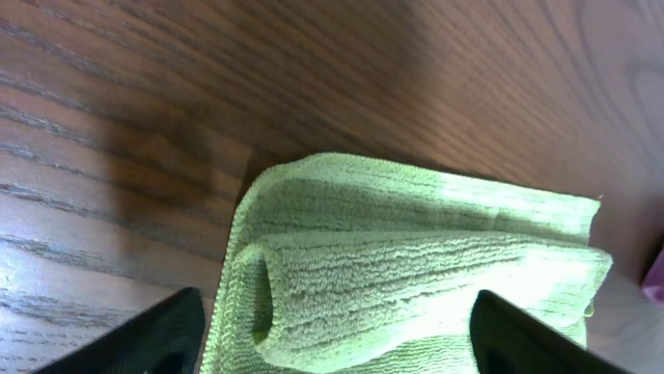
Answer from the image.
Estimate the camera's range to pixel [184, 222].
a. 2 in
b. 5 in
b.
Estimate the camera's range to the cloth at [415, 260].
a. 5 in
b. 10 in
a.
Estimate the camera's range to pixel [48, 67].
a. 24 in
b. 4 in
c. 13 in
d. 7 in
b.
